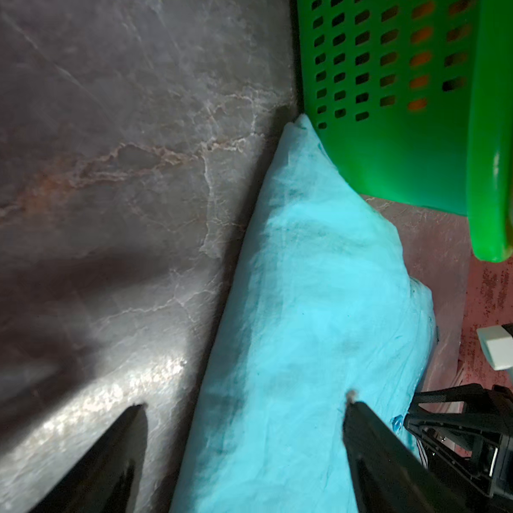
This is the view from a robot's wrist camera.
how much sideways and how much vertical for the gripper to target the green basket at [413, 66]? right by 64 mm, up by 98 mm
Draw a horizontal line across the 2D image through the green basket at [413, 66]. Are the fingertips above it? no
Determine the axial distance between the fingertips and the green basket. 67 mm
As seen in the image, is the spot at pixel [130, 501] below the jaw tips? yes
